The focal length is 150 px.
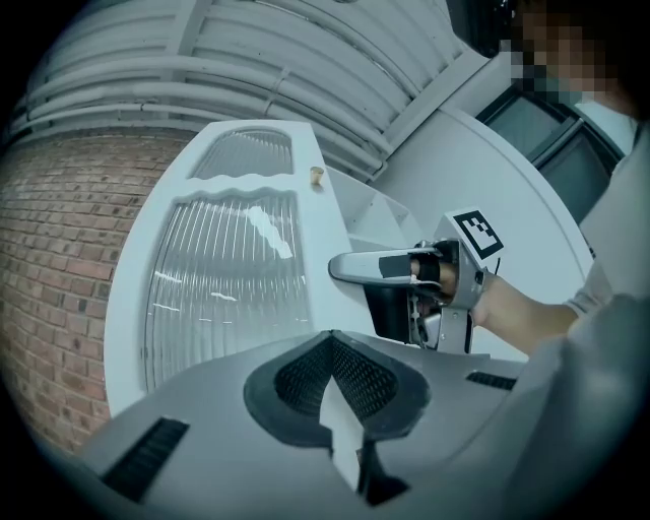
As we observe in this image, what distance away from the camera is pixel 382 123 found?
3.759ft

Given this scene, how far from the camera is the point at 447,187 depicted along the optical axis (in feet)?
2.854

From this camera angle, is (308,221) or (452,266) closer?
(452,266)

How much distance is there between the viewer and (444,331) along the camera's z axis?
0.113 meters

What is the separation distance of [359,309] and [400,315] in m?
0.062

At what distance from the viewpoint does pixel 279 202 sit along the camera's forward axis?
7.26 inches

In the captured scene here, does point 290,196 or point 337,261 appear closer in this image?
point 337,261

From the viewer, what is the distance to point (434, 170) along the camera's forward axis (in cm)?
94.9

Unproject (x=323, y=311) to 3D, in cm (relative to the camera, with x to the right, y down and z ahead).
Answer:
(-0.3, 4.9, 13.5)

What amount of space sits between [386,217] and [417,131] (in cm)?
122.5

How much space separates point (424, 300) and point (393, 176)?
1473 millimetres

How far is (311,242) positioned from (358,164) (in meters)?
1.291

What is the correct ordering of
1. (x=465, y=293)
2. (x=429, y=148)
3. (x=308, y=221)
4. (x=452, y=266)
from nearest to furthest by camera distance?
(x=465, y=293)
(x=452, y=266)
(x=308, y=221)
(x=429, y=148)

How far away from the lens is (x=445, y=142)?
0.849 metres

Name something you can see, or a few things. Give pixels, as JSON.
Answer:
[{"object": "open cabinet door", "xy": [131, 306]}]

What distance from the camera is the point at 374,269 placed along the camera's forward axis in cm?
12.9

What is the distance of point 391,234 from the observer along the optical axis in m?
0.583

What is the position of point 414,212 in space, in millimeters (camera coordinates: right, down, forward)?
(693, -354, 1087)
